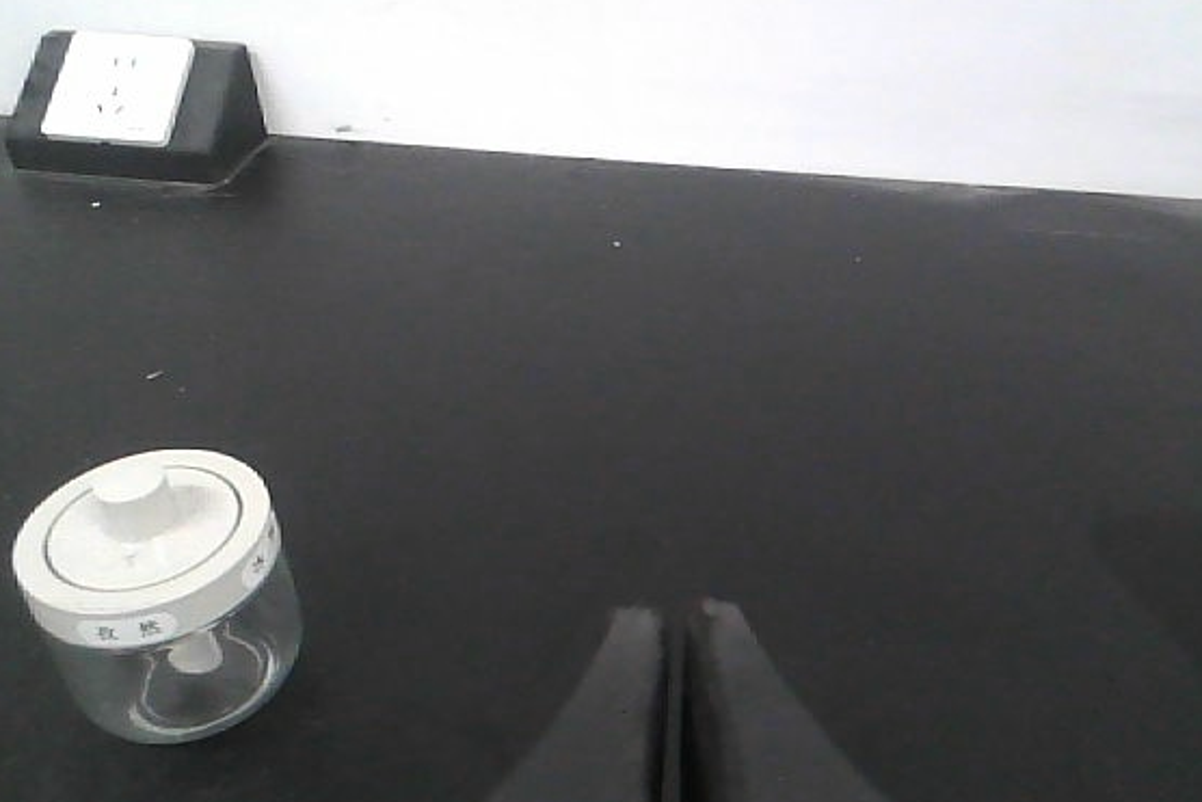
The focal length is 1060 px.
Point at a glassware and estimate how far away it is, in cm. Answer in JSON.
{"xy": [156, 595], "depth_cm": 33.6}
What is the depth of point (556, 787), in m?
0.079
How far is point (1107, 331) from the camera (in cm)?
63.3
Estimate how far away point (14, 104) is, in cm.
81.7
